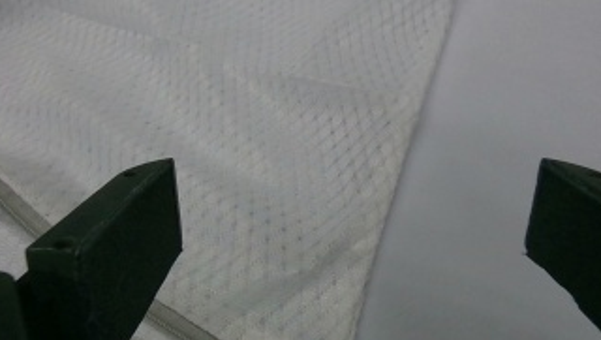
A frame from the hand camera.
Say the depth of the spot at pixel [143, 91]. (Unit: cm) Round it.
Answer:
That's 20 cm.
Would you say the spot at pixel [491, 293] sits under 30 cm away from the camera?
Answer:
Yes
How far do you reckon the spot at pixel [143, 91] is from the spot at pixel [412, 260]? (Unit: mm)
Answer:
My estimate is 147 mm.
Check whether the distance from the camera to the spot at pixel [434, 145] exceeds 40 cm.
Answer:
No
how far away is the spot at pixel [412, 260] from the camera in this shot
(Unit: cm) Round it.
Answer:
Approximately 15 cm.
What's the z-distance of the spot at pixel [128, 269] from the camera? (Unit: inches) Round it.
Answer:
I'd estimate 3 in.
